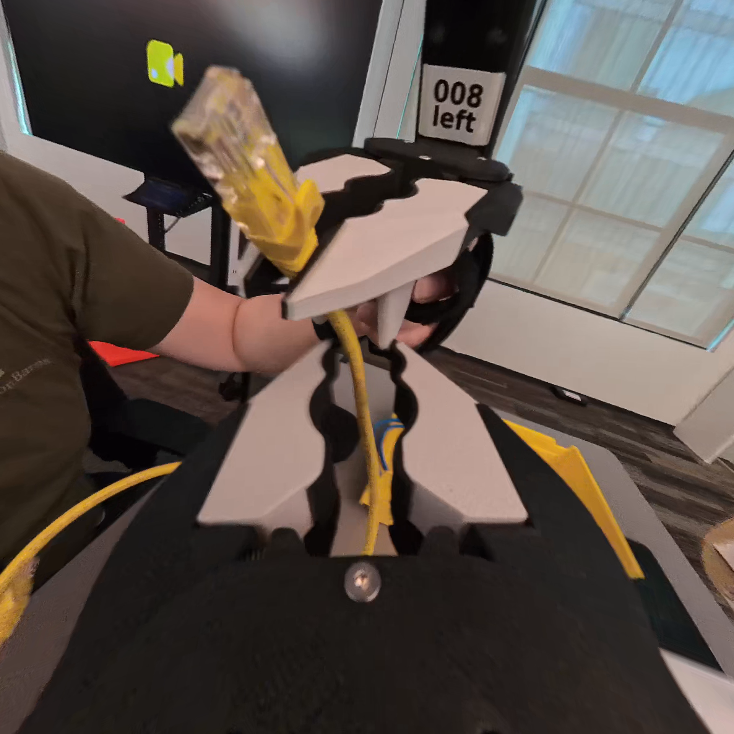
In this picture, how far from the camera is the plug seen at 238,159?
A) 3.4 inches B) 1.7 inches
B
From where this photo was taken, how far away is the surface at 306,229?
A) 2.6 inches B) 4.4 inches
A
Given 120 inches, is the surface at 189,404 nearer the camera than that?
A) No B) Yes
B
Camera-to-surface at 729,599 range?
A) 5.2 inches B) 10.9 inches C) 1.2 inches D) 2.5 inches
B
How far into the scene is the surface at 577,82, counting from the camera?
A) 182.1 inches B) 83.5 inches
B
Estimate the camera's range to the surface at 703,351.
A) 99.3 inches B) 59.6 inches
A
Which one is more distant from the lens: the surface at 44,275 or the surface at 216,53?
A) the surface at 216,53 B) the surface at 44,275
A
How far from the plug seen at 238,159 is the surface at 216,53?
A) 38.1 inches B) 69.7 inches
B
